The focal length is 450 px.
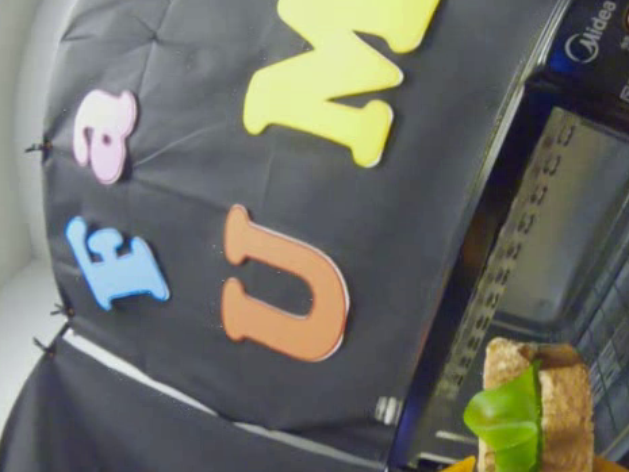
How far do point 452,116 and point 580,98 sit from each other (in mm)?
516

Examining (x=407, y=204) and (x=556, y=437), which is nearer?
(x=556, y=437)

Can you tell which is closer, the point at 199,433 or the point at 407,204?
the point at 407,204

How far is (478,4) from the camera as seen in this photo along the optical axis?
0.543 metres

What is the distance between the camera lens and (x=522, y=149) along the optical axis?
0.147m

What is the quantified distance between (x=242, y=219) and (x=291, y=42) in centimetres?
36.7

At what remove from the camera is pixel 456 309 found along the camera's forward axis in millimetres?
190

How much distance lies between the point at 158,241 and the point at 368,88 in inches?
22.54

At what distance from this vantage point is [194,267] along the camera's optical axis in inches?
35.87

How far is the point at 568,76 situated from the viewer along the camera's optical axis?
0.406ft

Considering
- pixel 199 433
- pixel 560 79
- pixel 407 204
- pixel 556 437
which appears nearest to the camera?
pixel 556 437

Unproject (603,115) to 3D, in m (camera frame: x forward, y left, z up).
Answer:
(0.126, -0.098, 0.054)

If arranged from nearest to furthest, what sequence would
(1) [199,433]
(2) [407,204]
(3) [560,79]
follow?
(3) [560,79], (2) [407,204], (1) [199,433]

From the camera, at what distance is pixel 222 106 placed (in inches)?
31.16

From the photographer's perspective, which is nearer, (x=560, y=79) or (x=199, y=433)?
(x=560, y=79)

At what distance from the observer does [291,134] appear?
741 millimetres

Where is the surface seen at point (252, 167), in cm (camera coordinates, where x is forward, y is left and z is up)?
(79.3, 12.1, 14.0)

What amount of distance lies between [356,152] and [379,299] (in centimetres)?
29.0

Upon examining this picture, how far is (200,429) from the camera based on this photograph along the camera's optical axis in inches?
36.79

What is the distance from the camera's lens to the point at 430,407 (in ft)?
0.735

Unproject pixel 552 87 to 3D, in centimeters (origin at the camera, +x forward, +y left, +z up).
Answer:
(13.0, -7.7, 6.3)

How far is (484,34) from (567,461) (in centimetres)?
64.6

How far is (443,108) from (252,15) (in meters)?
0.427
